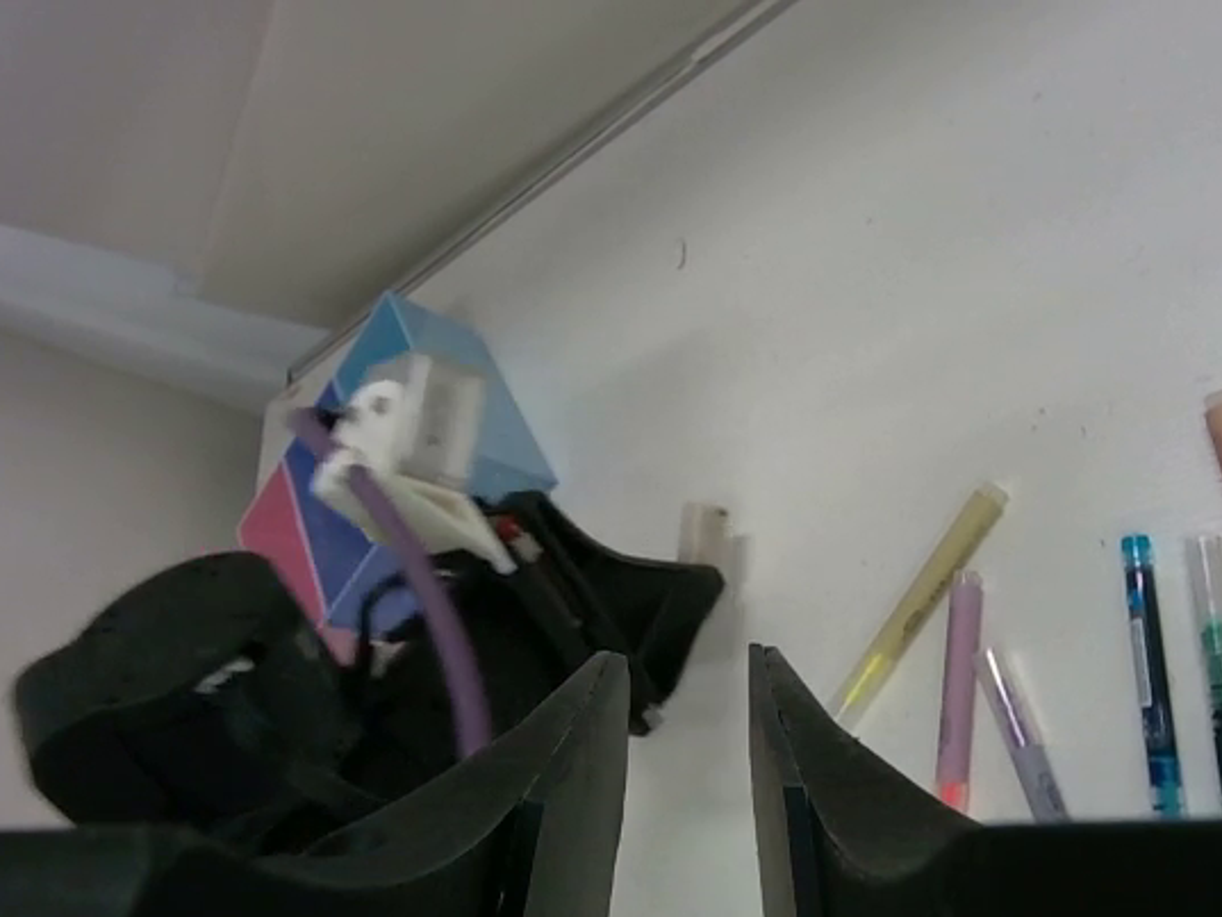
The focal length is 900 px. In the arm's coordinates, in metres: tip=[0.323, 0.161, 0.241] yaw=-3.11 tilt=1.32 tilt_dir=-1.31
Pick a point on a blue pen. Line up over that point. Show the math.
Blue pen: at (1166, 795)
Going straight down, the gripper lands at: (1122, 776)
Error right in the image ≈ 0.015 m
Error up in the image ≈ -0.007 m
Image right, in the arm's axes = (cos(yaw), sin(yaw)) = (cos(-3.11), sin(-3.11)) = (-1.000, -0.032)
Image up, in the arm's axes = (-sin(yaw), cos(yaw)) = (0.032, -1.000)
Move = error right × image right + error up × image up = 0.015 × (-1.000, -0.032) + (-0.007) × (0.032, -1.000) = (-0.015, 0.007) m
Target = tip + move = (0.323, 0.161) + (-0.015, 0.007) = (0.308, 0.168) m
Length of the move = √((-0.015)² + 0.007²) = 0.017 m
Lined up already (within 0.02 m)? 0.017 < 0.02, so yes
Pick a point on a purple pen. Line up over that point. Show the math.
Purple pen: at (965, 604)
Going straight down, the gripper lands at: (1122, 776)
Error right in the image ≈ -0.045 m
Error up in the image ≈ 0.067 m
Image right, in the arm's axes = (cos(yaw), sin(yaw)) = (cos(-3.11), sin(-3.11)) = (-1.000, -0.032)
Image up, in the arm's axes = (-sin(yaw), cos(yaw)) = (0.032, -1.000)
Move = error right × image right + error up × image up = -0.045 × (-1.000, -0.032) + 0.067 × (0.032, -1.000) = (0.047, -0.066) m
Target = tip + move = (0.323, 0.161) + (0.047, -0.066) = (0.370, 0.095) m
Length of the move = √(0.047² + (-0.066)²) = 0.081 m
Lined up already (within 0.02 m)? 0.081 ≥ 0.02, so no
